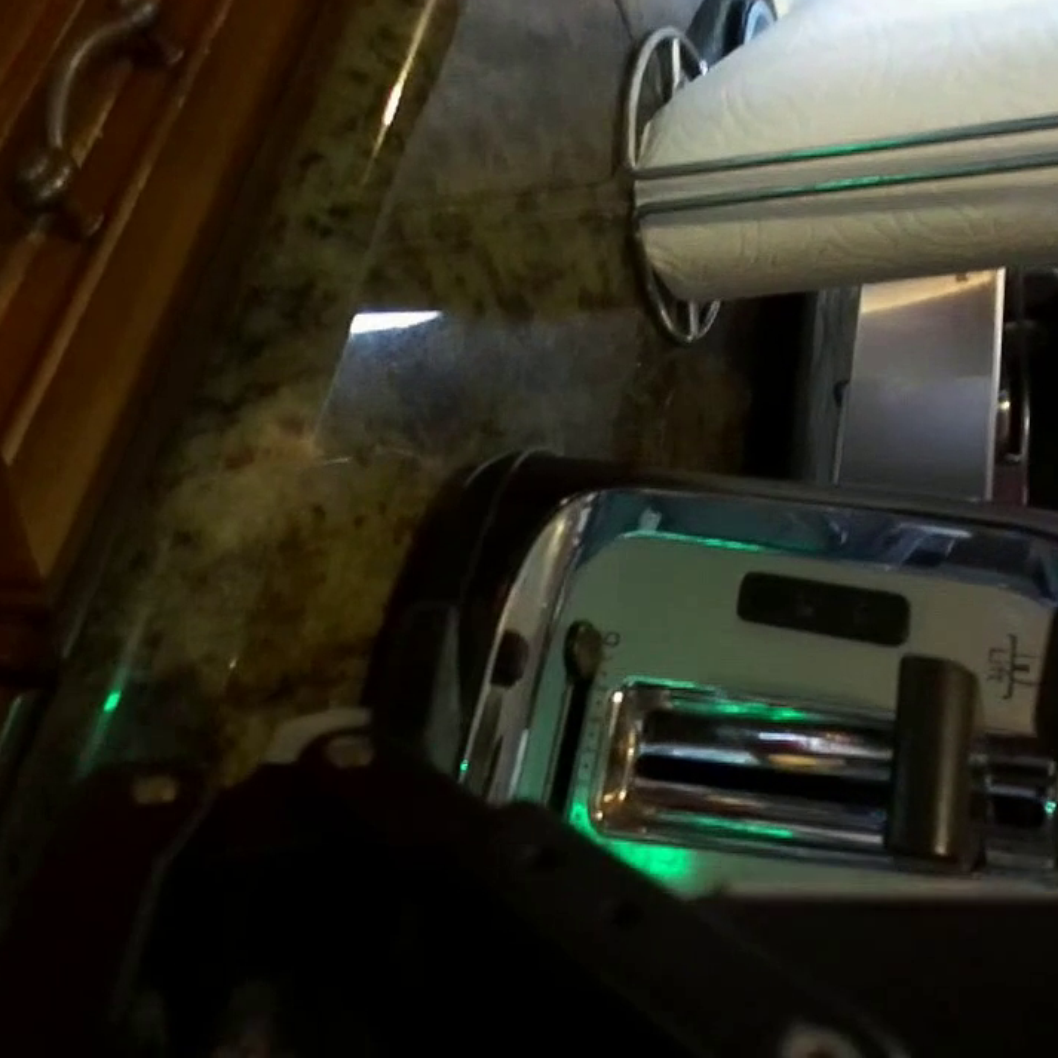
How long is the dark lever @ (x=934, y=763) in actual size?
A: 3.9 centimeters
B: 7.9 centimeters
A
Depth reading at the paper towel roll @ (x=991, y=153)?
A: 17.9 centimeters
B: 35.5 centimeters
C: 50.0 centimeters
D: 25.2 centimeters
B
